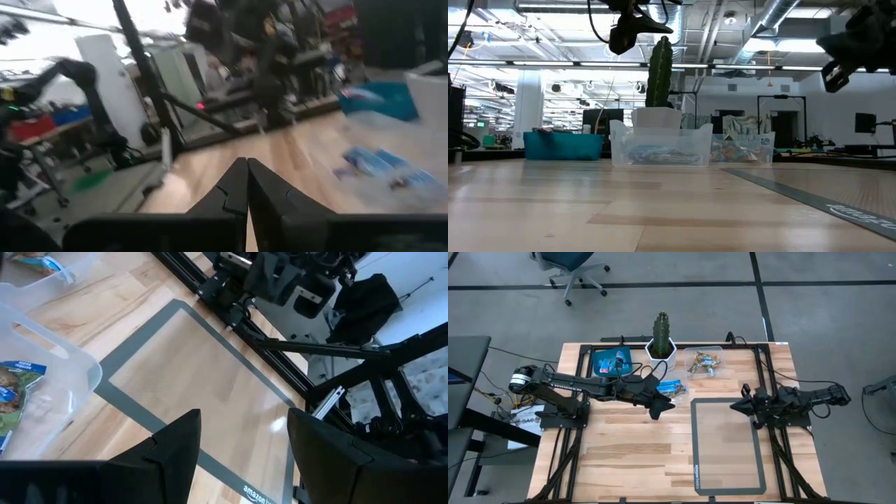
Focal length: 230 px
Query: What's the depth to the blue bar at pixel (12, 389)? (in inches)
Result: 9.1 in
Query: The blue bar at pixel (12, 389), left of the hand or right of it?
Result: left
